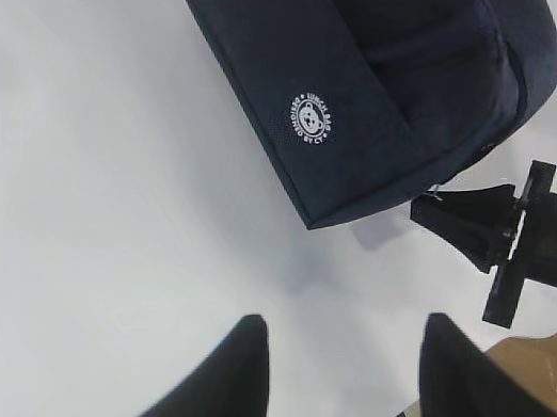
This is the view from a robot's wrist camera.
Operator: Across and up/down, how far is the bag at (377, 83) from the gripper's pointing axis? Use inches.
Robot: Go 0.9 inches to the right and 1.3 inches up.
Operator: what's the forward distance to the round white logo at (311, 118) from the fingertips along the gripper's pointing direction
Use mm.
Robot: The round white logo at (311, 118): 281 millimetres.
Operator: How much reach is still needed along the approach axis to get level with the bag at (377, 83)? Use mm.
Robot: 245 millimetres or so.
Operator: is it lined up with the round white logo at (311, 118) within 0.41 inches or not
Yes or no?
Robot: no
